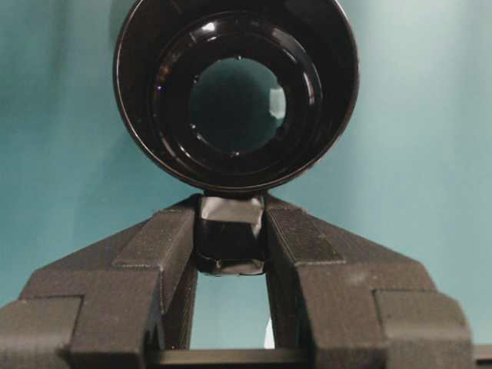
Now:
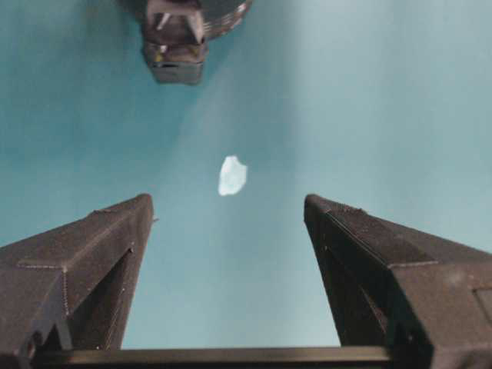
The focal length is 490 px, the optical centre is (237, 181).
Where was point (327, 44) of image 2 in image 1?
[387, 193]
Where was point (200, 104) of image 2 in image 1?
hidden
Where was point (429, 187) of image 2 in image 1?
out of view
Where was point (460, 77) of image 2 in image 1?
out of view
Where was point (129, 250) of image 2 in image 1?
on the gripper
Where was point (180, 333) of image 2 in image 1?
out of view
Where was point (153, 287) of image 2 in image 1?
out of view
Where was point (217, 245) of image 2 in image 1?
out of view
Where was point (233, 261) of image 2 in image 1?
out of view
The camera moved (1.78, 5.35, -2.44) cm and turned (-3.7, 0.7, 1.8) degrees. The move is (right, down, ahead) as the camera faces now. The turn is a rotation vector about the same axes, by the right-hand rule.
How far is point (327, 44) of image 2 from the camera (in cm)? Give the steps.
Match in image 1: (387, 193)
Lens distortion: small
Corrected for the turn = (387, 193) rotated by (3.7, -0.7, -1.8) degrees = (380, 157)
Parallax in y = 157 - 44 = 113 px
Pixels from centre = 157 - 181 = -24 px
Depth = (focal length · move down - pixels from centre · move ahead) / parallax = (490 · 5.35 - (-24) · (-2.44)) / 113 = (2621.5 - 58.56) / 113 = 2562.94 / 113 = 22.7 cm
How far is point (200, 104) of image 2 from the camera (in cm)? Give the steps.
Match in image 1: hidden, so can't triangulate
Estimated depth ≈ 22.5 cm
